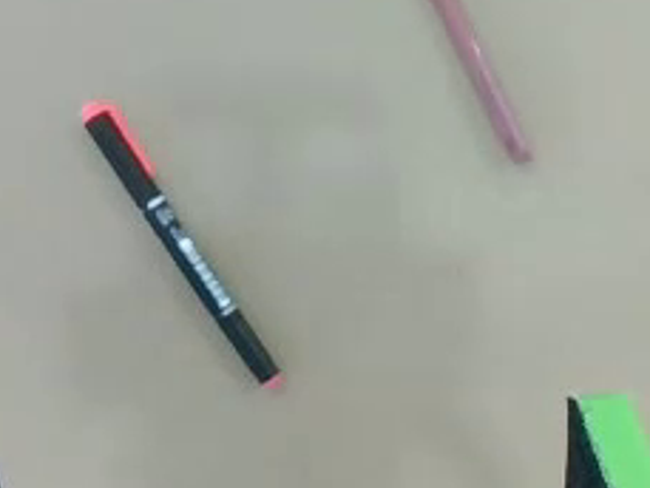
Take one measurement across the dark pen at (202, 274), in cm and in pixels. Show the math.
Actual size ≈ 13.3 cm
Edge pixels: (92, 106), (272, 381)
Size in pixels = √((272 - 92)² + (381 - 106)²) = 329 px
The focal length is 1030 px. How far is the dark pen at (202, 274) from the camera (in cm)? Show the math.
Distance from the camera = focal length × actual size / size in pixels = 1030 × 13.3 / 329 = 41.6 cm
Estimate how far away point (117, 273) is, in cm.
42.2
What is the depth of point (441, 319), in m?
0.413
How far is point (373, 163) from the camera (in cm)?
41.7
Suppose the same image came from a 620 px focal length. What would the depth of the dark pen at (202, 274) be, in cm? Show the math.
Distance from the camera = focal length × actual size / size in pixels = 620 × 13.3 / 329 = 25.1 cm
